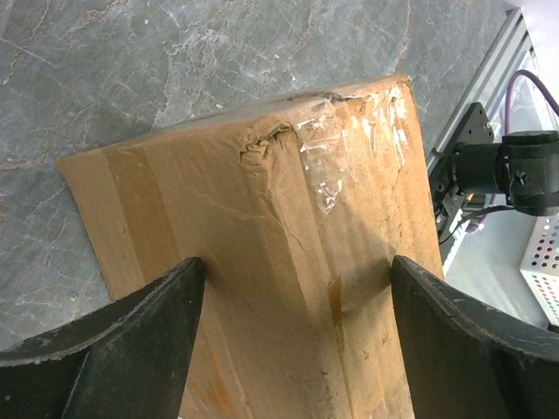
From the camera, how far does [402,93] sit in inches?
5.59

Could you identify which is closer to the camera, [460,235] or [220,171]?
[220,171]

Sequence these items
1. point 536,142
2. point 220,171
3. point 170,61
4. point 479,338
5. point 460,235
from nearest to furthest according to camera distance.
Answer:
point 479,338 < point 220,171 < point 170,61 < point 536,142 < point 460,235

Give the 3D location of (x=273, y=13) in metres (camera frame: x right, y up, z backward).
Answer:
(-0.004, 0.165, -0.336)

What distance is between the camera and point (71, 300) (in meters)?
0.26

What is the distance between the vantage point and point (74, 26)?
9.87 inches

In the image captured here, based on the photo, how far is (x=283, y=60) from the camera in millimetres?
344

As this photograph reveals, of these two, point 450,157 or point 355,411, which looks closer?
point 355,411

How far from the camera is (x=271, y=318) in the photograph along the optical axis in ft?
0.42

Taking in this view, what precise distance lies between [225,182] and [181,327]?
45mm

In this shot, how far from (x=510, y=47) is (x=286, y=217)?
649 millimetres

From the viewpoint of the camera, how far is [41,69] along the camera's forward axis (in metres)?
0.24

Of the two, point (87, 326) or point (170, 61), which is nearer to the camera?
point (87, 326)

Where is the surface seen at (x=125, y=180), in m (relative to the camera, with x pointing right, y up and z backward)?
(-0.066, 0.013, -0.176)

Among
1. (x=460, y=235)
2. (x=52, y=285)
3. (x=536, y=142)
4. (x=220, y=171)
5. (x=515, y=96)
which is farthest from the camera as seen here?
(x=515, y=96)

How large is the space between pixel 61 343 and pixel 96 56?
0.23 meters

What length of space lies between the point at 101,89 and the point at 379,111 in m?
0.20

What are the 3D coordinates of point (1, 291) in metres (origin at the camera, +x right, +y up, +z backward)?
(-0.161, -0.048, -0.237)

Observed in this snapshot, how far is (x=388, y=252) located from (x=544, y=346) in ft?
0.25

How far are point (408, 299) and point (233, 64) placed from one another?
10.00 inches

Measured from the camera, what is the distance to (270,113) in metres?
0.11

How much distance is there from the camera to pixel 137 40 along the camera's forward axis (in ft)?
0.90

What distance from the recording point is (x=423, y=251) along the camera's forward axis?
157 millimetres
